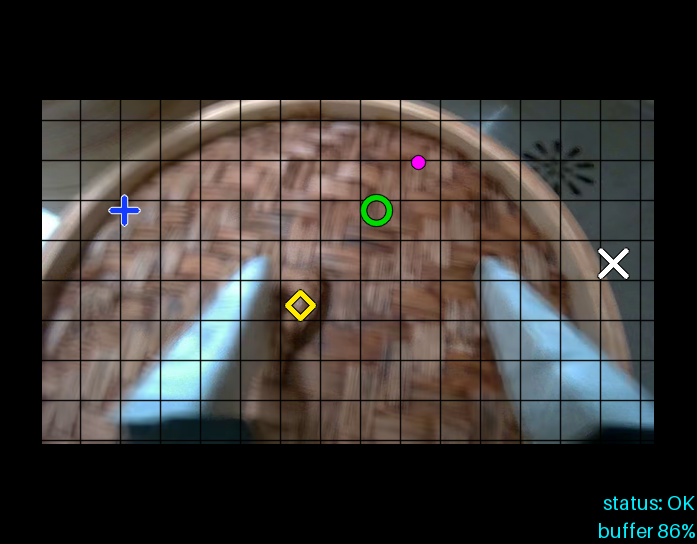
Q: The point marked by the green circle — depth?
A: 6.0 inches
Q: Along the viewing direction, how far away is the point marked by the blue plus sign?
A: 6.6 inches
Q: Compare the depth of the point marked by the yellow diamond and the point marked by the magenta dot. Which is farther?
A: the point marked by the magenta dot
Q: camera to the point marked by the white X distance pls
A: 13.0 inches
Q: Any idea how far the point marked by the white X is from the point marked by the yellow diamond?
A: 14.4 inches
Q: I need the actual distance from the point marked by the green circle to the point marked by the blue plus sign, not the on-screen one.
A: 5.4 inches
